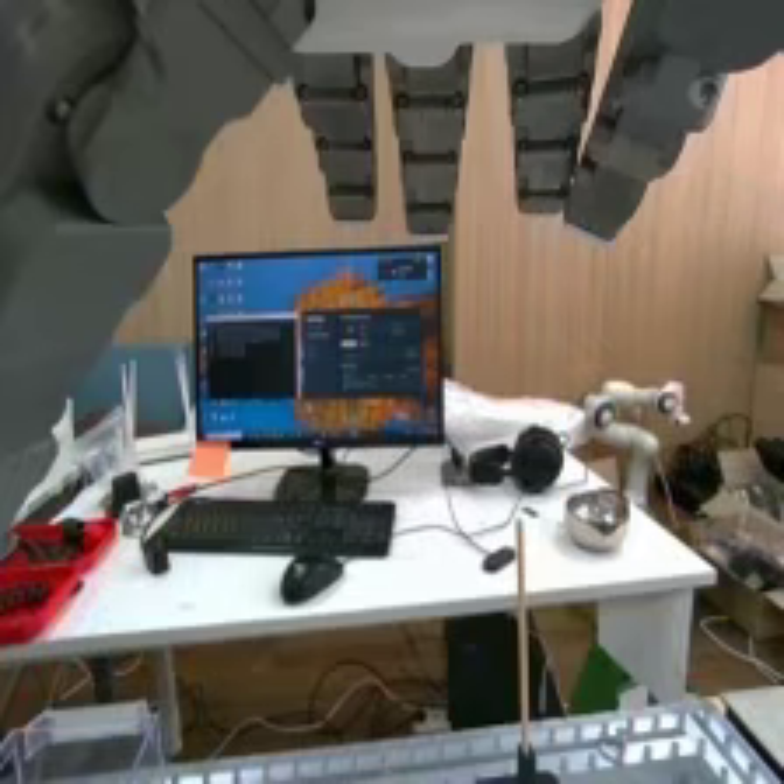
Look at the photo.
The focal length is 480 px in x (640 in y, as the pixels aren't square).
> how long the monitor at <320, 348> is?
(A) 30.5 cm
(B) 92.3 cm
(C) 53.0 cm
(C)
